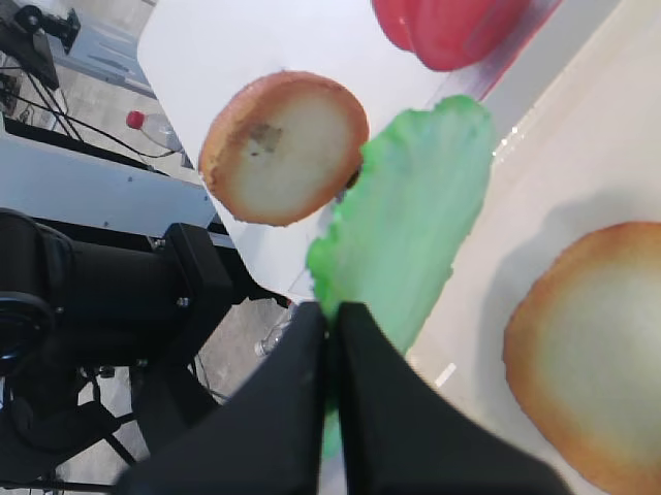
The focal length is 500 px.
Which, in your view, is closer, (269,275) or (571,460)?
(571,460)

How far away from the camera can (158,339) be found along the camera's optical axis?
0.42m

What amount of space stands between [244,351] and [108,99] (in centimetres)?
224.4

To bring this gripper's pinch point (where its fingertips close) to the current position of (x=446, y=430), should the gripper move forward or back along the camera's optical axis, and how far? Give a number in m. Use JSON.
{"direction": "back", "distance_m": 0.055}

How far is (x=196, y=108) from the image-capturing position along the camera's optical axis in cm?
47.5

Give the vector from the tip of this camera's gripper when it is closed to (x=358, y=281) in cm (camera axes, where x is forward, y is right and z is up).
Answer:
(1.2, 0.7, 1.2)

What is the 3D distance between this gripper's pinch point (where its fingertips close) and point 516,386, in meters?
0.13

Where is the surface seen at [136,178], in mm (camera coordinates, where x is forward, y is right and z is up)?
(919, -357, 96)

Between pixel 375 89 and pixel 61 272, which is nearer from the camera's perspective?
pixel 375 89

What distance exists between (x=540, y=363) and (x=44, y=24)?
1065 millimetres

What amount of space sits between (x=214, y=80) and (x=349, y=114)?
0.23m

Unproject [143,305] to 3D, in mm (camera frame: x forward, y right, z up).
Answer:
(396, -149, -58)

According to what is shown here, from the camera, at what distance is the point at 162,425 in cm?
41.4

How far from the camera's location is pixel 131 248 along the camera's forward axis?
978mm

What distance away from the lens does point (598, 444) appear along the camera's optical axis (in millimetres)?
191

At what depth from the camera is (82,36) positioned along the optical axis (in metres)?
1.01

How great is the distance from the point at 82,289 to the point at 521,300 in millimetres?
296

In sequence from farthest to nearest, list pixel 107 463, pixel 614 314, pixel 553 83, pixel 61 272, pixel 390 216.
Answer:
pixel 107 463
pixel 61 272
pixel 553 83
pixel 614 314
pixel 390 216

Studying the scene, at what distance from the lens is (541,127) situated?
0.793 ft

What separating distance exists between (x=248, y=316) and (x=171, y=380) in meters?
1.29

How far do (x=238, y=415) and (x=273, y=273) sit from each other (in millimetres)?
291

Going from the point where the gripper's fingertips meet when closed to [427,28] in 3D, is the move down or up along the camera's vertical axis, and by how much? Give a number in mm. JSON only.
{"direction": "up", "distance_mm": 116}

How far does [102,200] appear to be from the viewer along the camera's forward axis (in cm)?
90.0

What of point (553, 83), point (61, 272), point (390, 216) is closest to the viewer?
point (390, 216)

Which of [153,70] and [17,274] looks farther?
[153,70]

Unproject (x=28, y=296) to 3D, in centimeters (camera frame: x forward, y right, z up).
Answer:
(32.1, -19.3, -4.1)

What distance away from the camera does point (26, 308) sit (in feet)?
1.05
